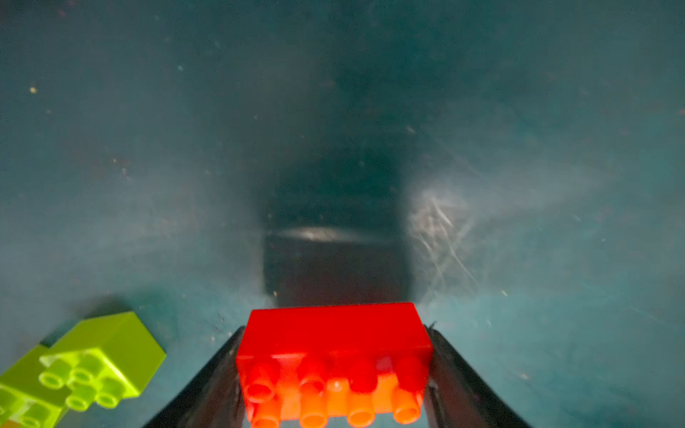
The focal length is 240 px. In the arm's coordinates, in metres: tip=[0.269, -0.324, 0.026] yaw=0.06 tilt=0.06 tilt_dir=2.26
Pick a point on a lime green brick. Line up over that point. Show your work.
Lime green brick: pixel (105, 358)
Where the gripper would land: (339, 343)
Gap right in the picture ~ -0.098 m
Gap up in the picture ~ -0.010 m
Picture right, in the arm's axes = (cos(yaw), sin(yaw)) = (cos(0.06), sin(0.06)) = (0.998, 0.060)
Picture up, in the arm's axes = (-sin(yaw), cos(yaw)) = (-0.060, 0.998)
Move = gap right * picture right + gap up * picture up = -0.098 * (0.998, 0.060) + (-0.010) * (-0.060, 0.998) = (-0.097, -0.016) m
New position = tip + move = (0.269, -0.324) + (-0.097, -0.016) = (0.172, -0.340) m
Distance to move = sqrt((-0.097)**2 + (-0.016)**2) = 0.098 m
Lined up already (within 0.02 m)? 0.098 >= 0.02, so no
